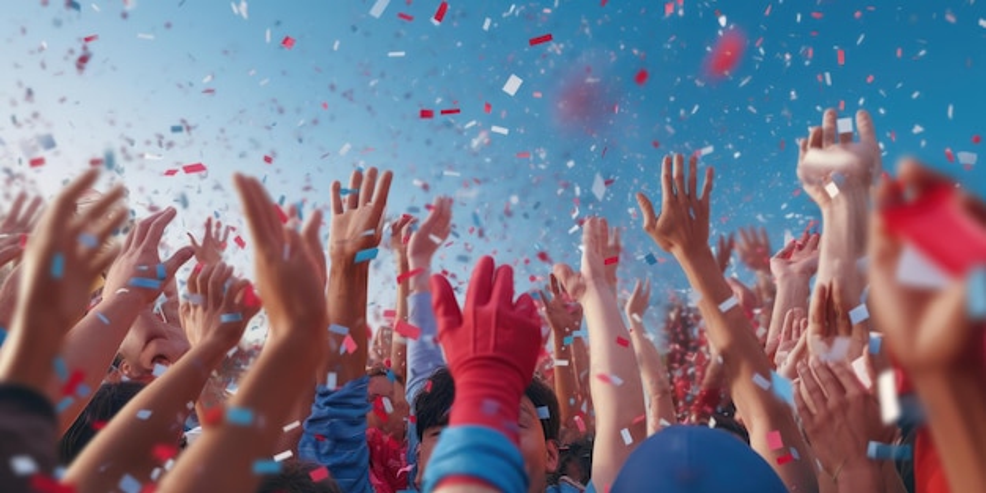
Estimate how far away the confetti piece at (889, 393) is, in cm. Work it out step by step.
Opposite edges: (885, 369), (892, 424)
True span ≈ 9.4 cm
Span in the image = √((892 - 885)² + (424 - 369)²) = 55 px
Focal length ≈ 750 px
Distance from the camera = focal length × true span / span in the image = 750 × 9.4 / 55 = 128.2 cm
